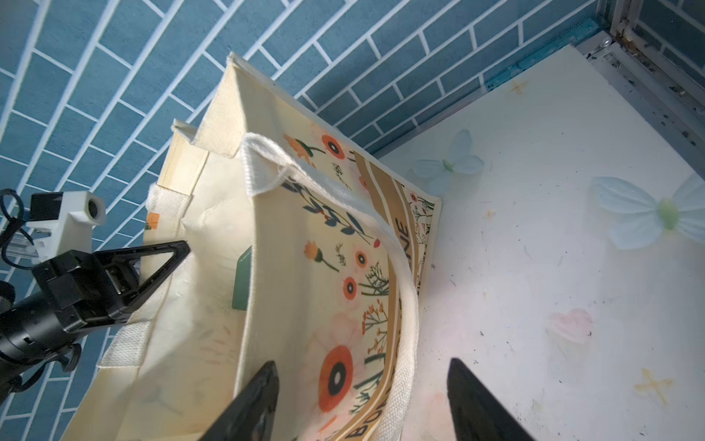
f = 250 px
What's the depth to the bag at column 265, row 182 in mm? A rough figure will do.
Close to 112 millimeters.
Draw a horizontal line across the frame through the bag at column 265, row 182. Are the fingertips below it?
Yes.
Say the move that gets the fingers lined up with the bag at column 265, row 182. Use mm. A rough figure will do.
41 millimeters left and 54 millimeters up, then it's aligned.
